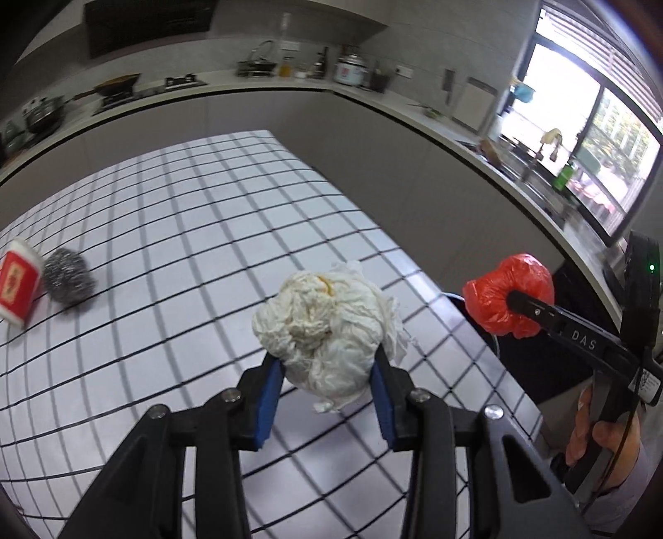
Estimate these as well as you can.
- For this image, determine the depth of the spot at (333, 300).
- I'd say 0.110 metres.
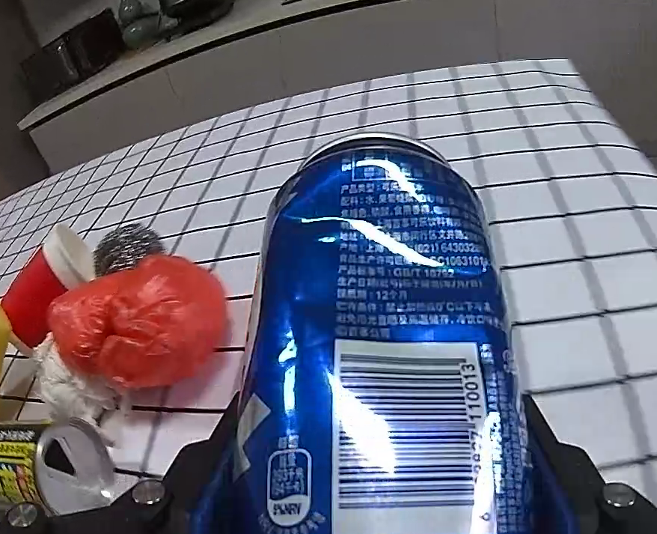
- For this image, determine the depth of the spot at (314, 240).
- I'd say 0.104 metres.
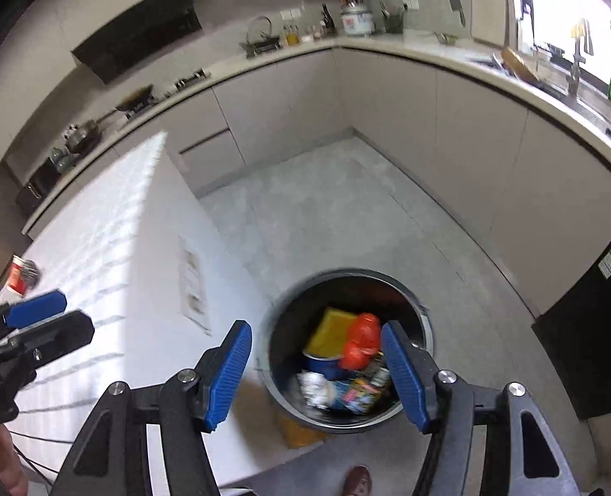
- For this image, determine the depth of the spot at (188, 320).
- I'd say 0.350 metres.
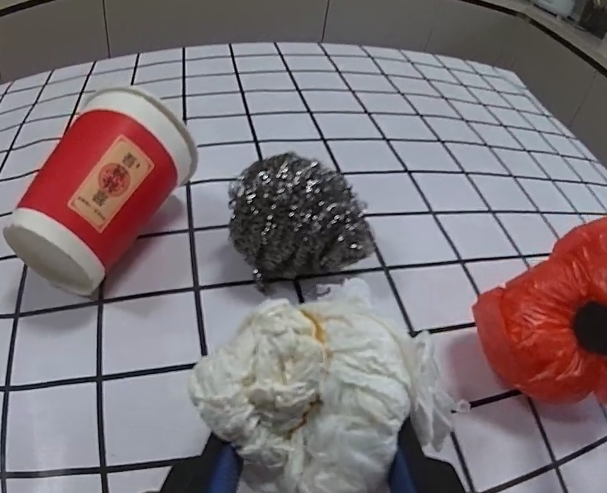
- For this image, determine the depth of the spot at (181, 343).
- I'd say 0.162 metres.
